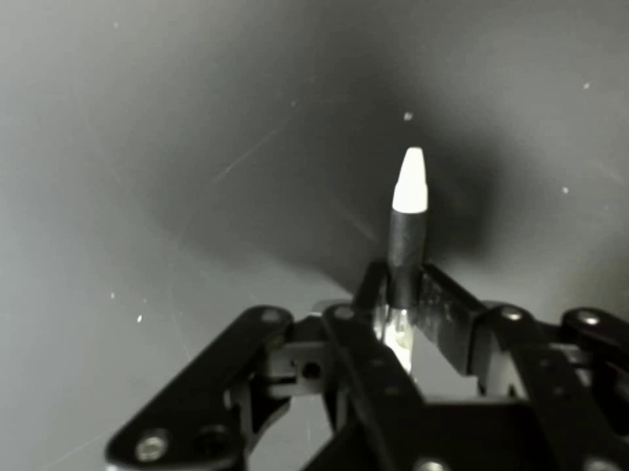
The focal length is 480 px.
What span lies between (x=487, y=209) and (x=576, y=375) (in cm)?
8.1

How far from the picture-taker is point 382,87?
0.148m

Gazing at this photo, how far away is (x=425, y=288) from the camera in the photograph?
15.0cm

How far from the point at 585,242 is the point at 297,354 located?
0.388 ft

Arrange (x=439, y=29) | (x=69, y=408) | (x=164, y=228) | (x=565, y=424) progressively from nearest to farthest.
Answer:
(x=565, y=424) < (x=439, y=29) < (x=164, y=228) < (x=69, y=408)

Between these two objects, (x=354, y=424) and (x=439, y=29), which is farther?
(x=439, y=29)

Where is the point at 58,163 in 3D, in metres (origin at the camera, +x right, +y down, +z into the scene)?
(-0.083, -0.023, 0.156)

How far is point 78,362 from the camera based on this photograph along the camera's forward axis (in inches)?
7.41

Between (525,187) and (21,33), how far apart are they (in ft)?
0.533

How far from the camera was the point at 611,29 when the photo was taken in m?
0.142

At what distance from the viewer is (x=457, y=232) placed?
0.549 ft

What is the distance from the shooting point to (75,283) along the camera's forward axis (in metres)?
0.174

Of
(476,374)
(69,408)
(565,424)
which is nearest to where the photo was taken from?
(565,424)

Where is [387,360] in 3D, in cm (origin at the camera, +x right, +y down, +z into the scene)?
(1.5, 2.6, 10.0)

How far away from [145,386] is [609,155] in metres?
0.189

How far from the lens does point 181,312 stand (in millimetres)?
179

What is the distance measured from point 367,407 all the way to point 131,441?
41mm

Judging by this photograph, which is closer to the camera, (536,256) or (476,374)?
(476,374)

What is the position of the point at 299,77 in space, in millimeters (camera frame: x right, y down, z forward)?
(-5, -48, 146)

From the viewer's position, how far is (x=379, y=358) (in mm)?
100

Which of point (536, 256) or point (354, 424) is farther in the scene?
point (536, 256)

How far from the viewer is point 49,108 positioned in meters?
0.149

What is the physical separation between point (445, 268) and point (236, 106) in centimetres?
9.2
